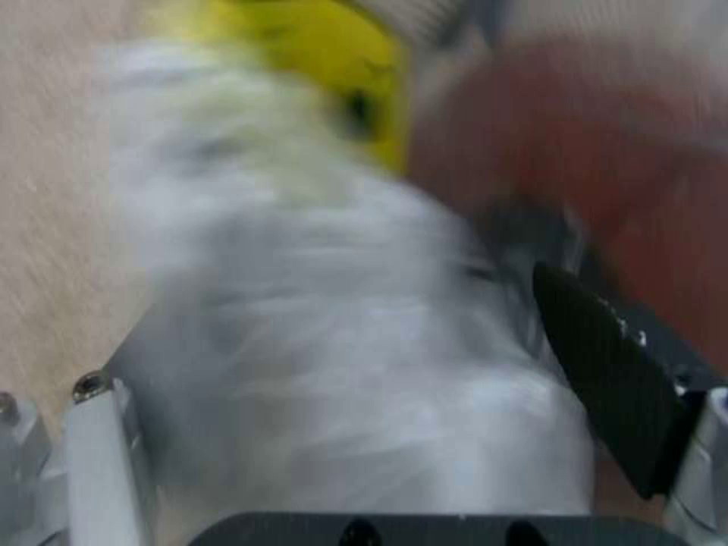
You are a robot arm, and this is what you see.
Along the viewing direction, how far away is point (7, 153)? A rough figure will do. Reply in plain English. In camera coordinates, point (7, 153) has a depth of 14 in.
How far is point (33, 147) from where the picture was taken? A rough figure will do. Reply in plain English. The camera sees point (33, 147) at a depth of 14 in.
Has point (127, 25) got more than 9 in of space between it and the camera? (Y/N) Y.
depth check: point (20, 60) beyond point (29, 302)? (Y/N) Y.
